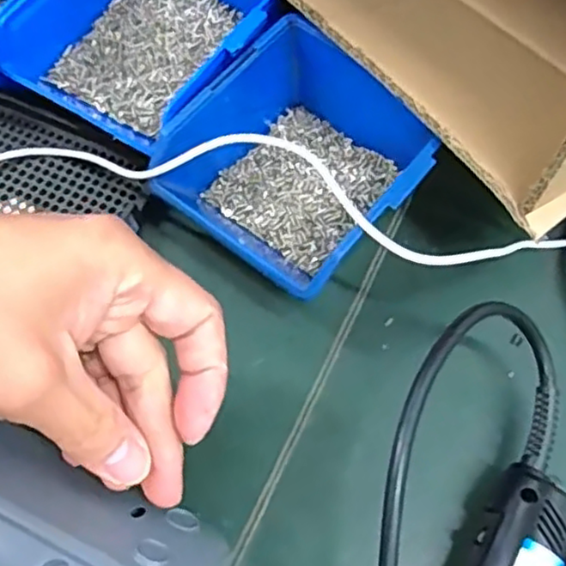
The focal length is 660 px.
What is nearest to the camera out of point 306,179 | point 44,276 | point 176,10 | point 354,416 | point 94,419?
point 44,276

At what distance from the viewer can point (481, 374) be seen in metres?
0.33

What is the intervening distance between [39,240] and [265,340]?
15.5 cm

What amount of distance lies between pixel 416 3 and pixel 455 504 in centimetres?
27.9

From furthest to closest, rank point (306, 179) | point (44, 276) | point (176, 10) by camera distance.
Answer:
point (176, 10), point (306, 179), point (44, 276)

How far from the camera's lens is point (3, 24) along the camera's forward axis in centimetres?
35.9

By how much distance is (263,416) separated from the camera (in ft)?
1.08

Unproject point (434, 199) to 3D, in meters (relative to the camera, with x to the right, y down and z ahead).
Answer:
(0.087, -0.048, 0.382)

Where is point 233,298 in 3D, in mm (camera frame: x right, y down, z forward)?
(-27, 8, 352)

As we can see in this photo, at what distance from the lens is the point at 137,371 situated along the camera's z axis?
0.818ft

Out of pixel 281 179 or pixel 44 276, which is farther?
pixel 281 179

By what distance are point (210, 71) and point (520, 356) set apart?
0.22 m

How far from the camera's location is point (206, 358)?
0.821ft

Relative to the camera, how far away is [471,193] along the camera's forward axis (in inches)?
15.08

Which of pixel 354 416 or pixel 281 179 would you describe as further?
pixel 281 179

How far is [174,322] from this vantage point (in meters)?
0.24

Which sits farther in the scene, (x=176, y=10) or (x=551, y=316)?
(x=176, y=10)

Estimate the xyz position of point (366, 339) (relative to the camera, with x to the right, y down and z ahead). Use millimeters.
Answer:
(43, 29, 344)

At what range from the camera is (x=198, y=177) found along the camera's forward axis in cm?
36.9

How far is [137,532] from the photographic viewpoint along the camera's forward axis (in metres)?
0.24

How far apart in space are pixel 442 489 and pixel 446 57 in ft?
0.75

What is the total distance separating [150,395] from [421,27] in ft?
0.84
